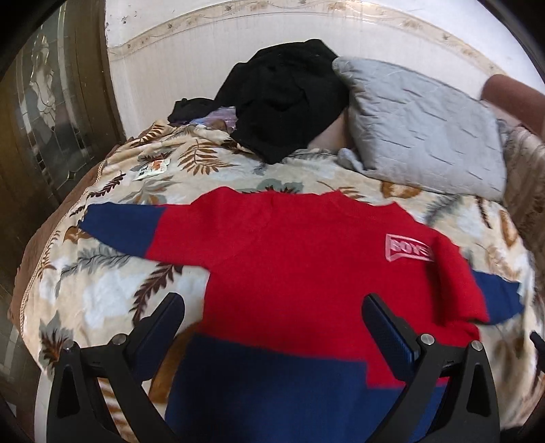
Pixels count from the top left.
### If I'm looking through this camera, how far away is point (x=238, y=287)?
It's roughly 225 millimeters from the lens.

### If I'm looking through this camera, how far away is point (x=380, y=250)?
It's roughly 267 millimeters from the lens.

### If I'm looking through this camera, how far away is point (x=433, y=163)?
It's roughly 374 millimeters from the lens.

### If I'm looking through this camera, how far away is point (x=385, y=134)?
It's roughly 381 millimeters from the lens.

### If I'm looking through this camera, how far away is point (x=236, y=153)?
It's roughly 507 millimeters from the lens.

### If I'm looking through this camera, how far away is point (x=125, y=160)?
It's roughly 490 millimeters from the lens.

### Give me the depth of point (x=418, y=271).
That's 239 millimeters.

